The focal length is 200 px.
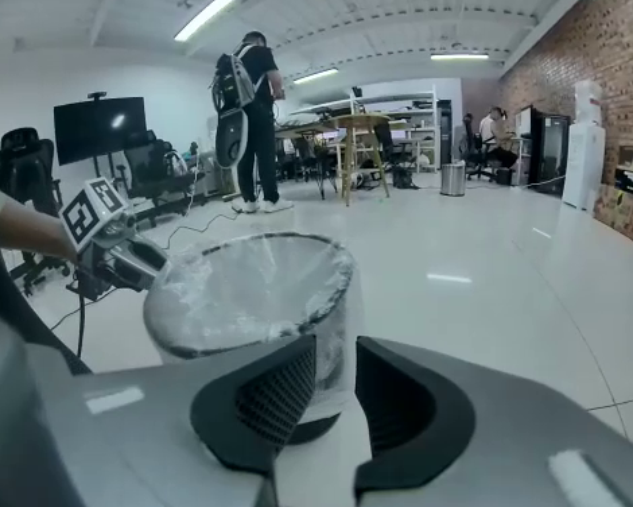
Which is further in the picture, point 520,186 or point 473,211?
point 520,186

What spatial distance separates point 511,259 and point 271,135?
184.9cm

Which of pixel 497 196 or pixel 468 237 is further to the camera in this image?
pixel 497 196

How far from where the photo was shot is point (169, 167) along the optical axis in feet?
7.482

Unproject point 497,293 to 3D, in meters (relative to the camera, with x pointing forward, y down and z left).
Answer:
(0.455, 0.124, -0.523)

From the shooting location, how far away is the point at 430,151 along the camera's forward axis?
3.839 meters

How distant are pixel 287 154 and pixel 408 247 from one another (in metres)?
4.398

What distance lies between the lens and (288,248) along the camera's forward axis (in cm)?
29.8

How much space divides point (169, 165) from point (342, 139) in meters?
3.309

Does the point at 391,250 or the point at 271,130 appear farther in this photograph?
the point at 271,130

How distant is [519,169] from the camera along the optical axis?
2.002 m

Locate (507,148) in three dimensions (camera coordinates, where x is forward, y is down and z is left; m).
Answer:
(2.175, -1.655, -3.003)

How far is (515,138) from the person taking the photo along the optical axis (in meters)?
1.988

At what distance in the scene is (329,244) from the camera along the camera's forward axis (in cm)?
26.5

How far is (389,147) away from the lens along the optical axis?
314.7 cm

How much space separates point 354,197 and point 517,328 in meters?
1.755

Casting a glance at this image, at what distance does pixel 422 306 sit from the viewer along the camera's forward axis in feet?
1.587
